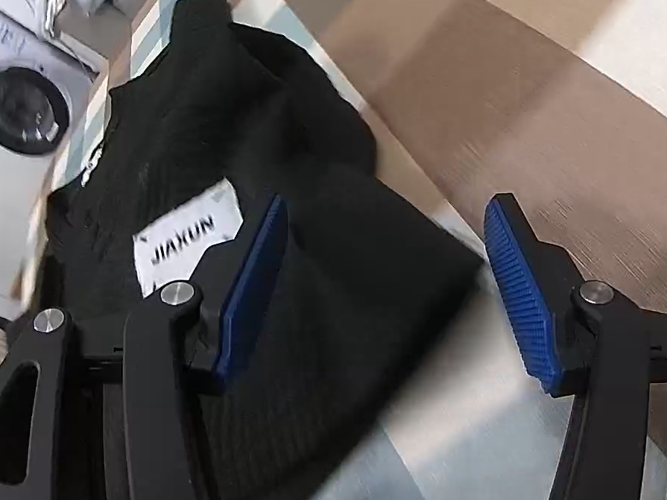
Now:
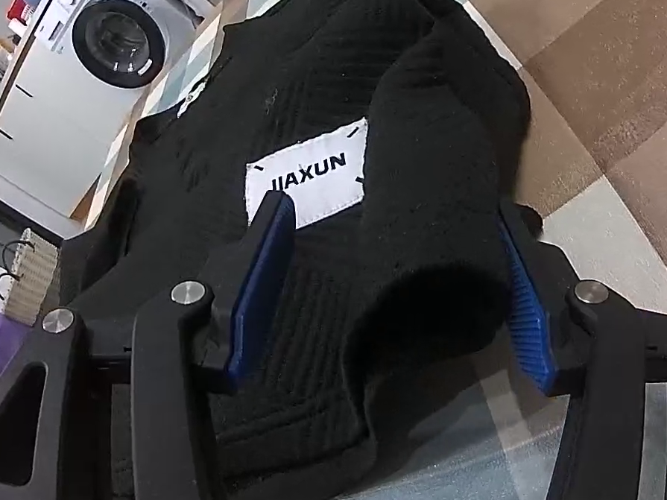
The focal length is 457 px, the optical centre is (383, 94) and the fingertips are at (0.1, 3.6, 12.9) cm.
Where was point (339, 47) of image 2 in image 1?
[195, 116]
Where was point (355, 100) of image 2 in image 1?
[215, 164]
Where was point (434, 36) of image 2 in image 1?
[281, 88]
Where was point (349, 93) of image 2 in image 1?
[209, 158]
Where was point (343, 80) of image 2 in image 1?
[202, 147]
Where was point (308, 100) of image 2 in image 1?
[177, 169]
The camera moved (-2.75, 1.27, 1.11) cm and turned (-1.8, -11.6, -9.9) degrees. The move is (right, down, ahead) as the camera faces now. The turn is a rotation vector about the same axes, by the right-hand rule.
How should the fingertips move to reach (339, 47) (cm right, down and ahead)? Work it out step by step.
Match in image 1: (195, 116)
Lens distortion: too large to triangulate
Estimated depth ≈ 20.6 cm
Right of the camera = (x − centre x) × depth / focal length = (339 − 383) × 20.6 / 457 = -2.0 cm
Down from the camera = (y − centre y) × depth / focal length = (47 − 94) × 20.6 / 457 = -2.1 cm
Offset = (right, down, depth) − fingertips = (-2.0, -2.1, 20.6) − (0.1, 3.6, 12.9) = (-2.1, -5.7, 7.7) cm
If I closed now, would that point be between the fingertips? no
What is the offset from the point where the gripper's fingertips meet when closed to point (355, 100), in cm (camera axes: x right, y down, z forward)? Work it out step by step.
Match in image 1: (215, 164)
Lens distortion: too large to triangulate
Estimated depth ≈ 19.6 cm
Right of the camera = (x − centre x) × depth / focal length = (355 − 383) × 19.6 / 457 = -1.2 cm
Down from the camera = (y − centre y) × depth / focal length = (100 − 94) × 19.6 / 457 = 0.3 cm
Offset = (right, down, depth) − fingertips = (-1.2, 0.3, 19.6) − (0.1, 3.6, 12.9) = (-1.3, -3.3, 6.7) cm
If I closed now, would that point be between the fingertips? no
